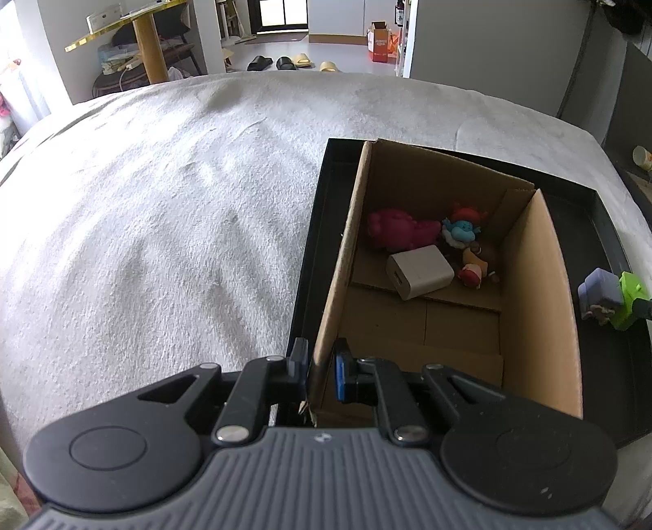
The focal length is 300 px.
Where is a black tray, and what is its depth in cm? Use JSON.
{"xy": [567, 199], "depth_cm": 34.1}
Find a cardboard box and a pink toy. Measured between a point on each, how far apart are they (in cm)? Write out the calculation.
Cardboard box: pixel (510, 334), depth ≈ 21.6 cm
Pink toy: pixel (392, 230), depth ≈ 25.2 cm
Offset in the image plane ≈ 13.1 cm
Depth offset = 25.2 − 21.6 = 3.6 cm
Distance = √(offset in the image plane² + depth offset²) = √(13.1² + 3.6²) = 13.6 cm
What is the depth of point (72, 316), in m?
0.266
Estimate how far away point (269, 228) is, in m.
0.317
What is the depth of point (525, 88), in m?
1.175
